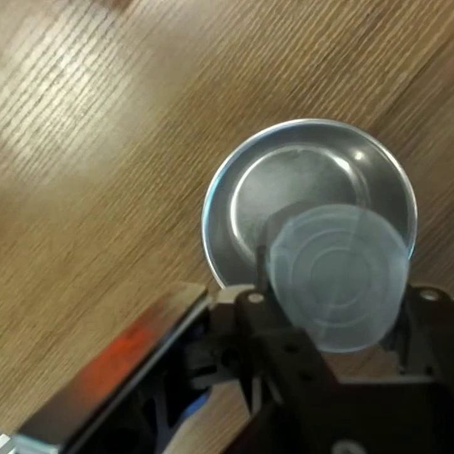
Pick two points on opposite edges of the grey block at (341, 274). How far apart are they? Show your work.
Real span: about 4.3 cm
Opposite edges: (314, 207), (370, 346)
Span in pixels = sqrt((370 - 314)^2 + (346 - 207)^2) = 150 px
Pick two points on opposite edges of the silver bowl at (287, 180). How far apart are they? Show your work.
Real span: about 11.2 cm
Opposite edges: (202, 215), (407, 175)
Span in pixels = sqrt((407 - 202)^2 + (215 - 175)^2) = 209 px
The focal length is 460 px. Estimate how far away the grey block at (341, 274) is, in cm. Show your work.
Distance = focal length * real span / span in pixels = 460 * 4.3 / 150 = 13.2 cm
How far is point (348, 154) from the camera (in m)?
0.277
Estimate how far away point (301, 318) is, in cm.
13.3
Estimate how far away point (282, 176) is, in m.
0.292
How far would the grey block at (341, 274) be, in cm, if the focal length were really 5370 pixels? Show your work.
Distance = focal length * real span / span in pixels = 5370 * 4.3 / 150 = 153.9 cm
